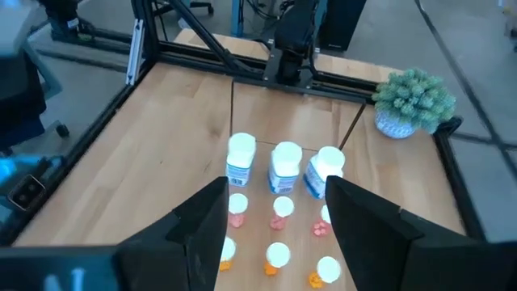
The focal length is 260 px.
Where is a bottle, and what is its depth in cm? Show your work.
Pixel: (286, 153)
Endpoints: (270, 165), (299, 170)
Size in pixels = sqrt((299 - 270)^2 + (170 - 165)^2) = 29 px
Real size: about 4.3 cm
Depth = focal length * real size / size in pixels = 260 * 4.3 / 29 = 38.6 cm
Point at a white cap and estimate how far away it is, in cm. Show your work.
Pixel: (277, 253)
Endpoints: (266, 255), (289, 255)
Size in pixels = 289 - 266 = 23 px
Real size: about 2.8 cm
Depth = focal length * real size / size in pixels = 260 * 2.8 / 23 = 31.7 cm
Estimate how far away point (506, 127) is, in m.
2.023
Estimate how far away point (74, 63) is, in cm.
178.9
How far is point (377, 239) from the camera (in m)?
0.072
